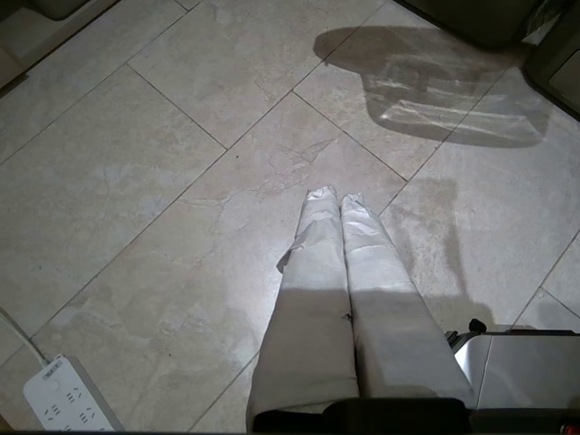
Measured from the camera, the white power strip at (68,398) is 0.715m away.
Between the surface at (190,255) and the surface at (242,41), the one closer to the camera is the surface at (190,255).
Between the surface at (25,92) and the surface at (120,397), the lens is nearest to the surface at (120,397).
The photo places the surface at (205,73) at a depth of 0.935m.
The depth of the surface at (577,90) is 0.845m.
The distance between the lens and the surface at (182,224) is 0.823m.
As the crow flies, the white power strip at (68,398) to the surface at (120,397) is 0.088m.
